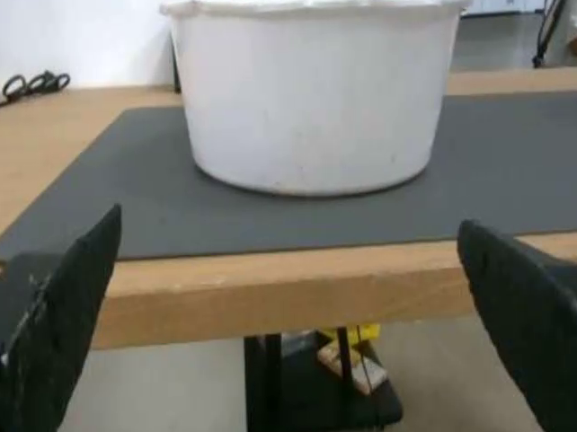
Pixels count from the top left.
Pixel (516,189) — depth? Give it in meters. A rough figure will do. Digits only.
0.33

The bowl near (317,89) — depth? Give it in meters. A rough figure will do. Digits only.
0.27

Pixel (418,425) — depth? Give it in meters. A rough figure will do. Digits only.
1.33

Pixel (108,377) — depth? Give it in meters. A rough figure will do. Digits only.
0.96

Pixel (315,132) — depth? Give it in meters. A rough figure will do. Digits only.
0.28

